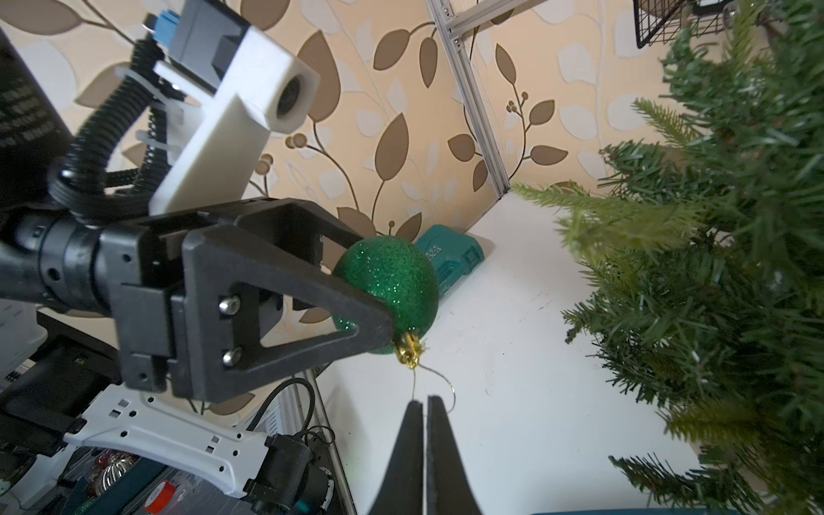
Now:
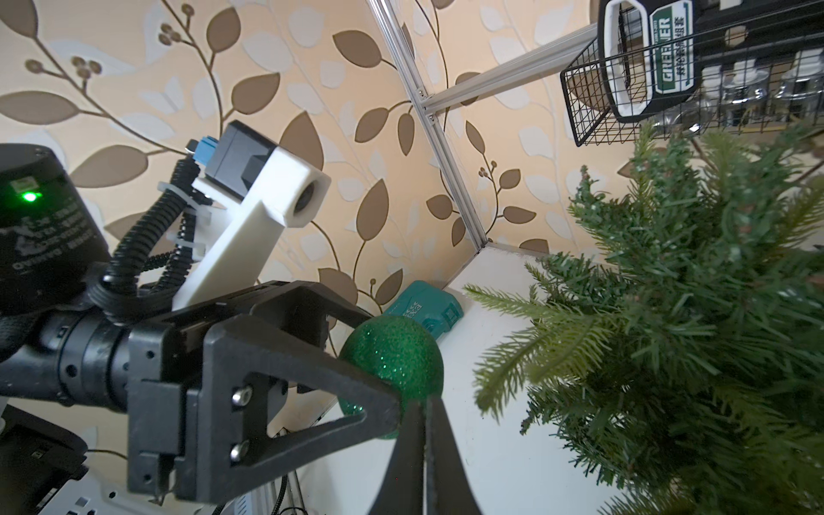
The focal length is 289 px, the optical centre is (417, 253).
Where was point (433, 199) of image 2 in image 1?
[455, 138]
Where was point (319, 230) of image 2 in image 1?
[336, 166]
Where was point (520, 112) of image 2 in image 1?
[561, 28]
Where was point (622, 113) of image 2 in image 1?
[700, 3]
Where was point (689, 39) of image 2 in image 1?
out of view
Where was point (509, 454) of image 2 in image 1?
[530, 386]
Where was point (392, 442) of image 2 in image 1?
[411, 374]
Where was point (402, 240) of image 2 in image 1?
[422, 182]
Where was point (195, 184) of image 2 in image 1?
moved
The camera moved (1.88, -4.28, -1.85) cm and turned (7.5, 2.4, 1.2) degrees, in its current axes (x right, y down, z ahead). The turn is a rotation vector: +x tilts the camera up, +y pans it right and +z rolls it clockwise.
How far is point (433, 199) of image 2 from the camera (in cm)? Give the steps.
In image 1: (455, 138)
Lens distortion: small, but non-square pixels can throw off triangulation
Depth ≈ 85.8 cm
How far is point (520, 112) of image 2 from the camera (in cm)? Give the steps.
In image 1: (561, 28)
Lens distortion: small, but non-square pixels can throw off triangulation
Depth ≈ 59.3 cm
